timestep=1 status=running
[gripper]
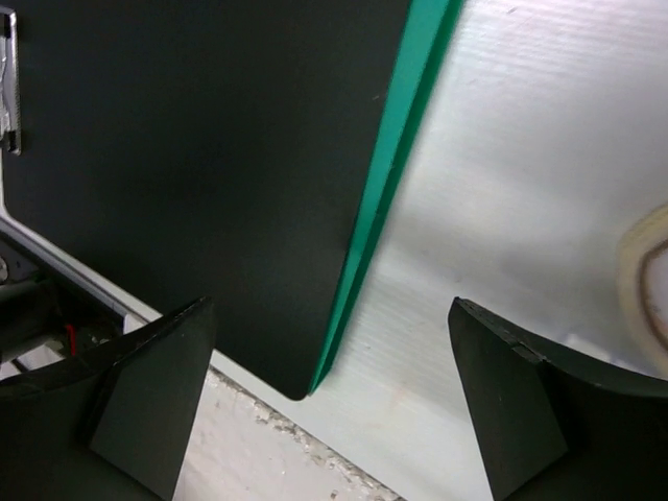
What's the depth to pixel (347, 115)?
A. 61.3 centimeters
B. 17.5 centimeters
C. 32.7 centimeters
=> B
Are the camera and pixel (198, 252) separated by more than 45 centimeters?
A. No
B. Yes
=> A
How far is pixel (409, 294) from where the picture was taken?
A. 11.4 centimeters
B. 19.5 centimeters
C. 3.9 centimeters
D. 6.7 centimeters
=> B
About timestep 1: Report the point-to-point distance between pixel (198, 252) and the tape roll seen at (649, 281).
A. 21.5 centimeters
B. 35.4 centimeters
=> A
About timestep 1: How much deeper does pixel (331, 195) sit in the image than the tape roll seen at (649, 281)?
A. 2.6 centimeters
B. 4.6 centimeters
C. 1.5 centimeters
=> B
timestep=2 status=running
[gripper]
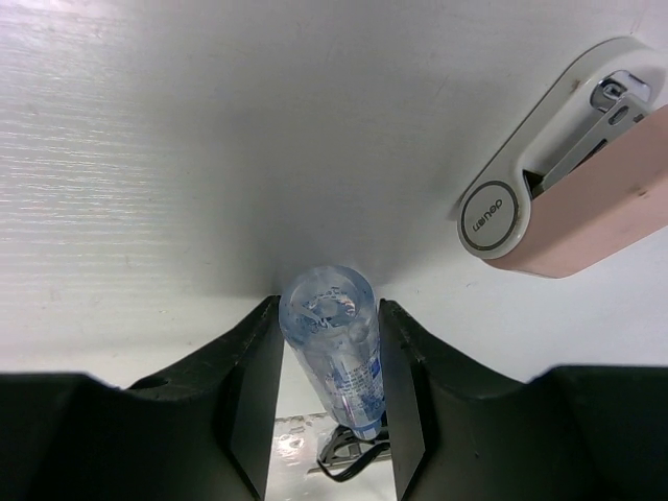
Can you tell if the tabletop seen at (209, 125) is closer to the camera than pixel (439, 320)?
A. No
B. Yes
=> B
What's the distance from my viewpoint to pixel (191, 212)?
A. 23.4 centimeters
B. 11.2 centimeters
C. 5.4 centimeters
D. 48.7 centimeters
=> B
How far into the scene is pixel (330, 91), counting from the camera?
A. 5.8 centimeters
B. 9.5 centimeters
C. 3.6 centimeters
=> B
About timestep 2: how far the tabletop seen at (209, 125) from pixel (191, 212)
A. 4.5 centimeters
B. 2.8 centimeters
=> B
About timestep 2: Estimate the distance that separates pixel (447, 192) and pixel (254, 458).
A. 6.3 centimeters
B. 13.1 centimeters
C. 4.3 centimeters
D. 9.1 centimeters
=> D
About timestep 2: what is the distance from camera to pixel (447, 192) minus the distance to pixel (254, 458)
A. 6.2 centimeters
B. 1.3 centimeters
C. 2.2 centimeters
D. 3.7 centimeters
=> D
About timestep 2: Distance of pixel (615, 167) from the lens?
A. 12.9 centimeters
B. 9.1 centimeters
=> B
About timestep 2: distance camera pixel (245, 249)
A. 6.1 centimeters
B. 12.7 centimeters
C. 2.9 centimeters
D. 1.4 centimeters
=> B
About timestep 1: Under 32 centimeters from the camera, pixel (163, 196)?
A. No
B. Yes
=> B
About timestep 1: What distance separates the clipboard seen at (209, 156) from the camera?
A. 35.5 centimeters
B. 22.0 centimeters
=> B
